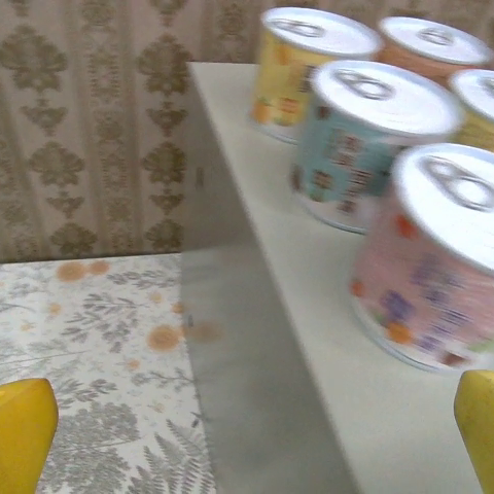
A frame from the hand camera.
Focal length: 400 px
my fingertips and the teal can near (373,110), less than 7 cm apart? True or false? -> False
